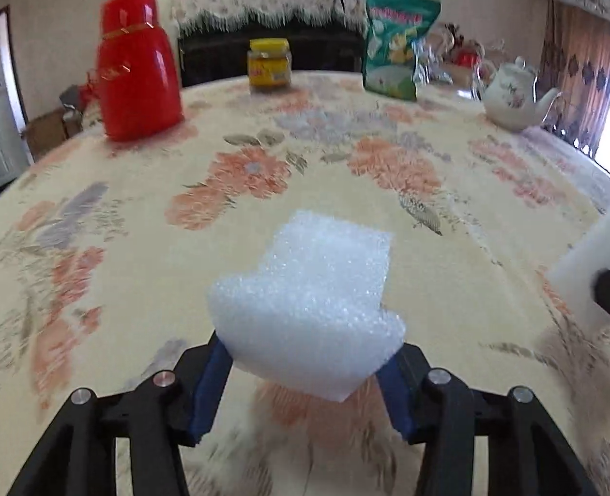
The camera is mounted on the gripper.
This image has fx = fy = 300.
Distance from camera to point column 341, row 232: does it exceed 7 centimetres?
Yes
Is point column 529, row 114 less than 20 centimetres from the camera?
No
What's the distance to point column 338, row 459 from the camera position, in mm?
112 millimetres or so.
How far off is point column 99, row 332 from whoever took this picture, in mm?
Approximately 152 millimetres.
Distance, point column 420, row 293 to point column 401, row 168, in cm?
Around 18 centimetres.
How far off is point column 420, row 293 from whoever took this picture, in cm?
Maybe 19 centimetres.
